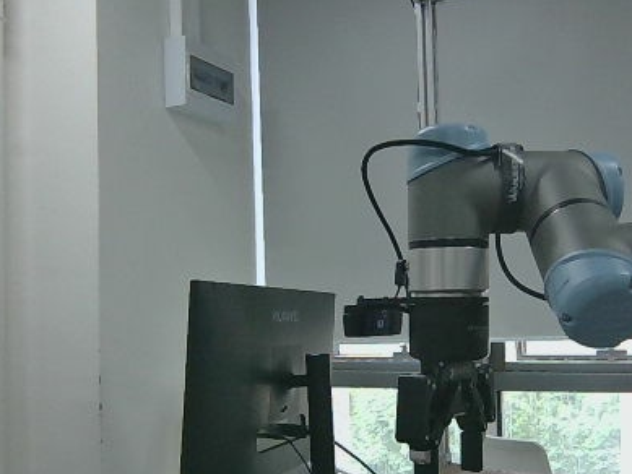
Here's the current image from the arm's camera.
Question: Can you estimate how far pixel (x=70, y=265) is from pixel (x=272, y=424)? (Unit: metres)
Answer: 1.413 metres

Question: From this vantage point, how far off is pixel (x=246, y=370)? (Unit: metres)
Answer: 1.157 metres

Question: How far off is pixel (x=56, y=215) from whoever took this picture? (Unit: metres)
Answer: 2.496 metres

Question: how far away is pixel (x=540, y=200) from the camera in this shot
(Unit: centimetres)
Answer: 63.9 centimetres

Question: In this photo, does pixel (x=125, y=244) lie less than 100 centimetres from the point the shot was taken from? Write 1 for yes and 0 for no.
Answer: 0

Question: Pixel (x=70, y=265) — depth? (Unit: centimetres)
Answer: 244.7 centimetres

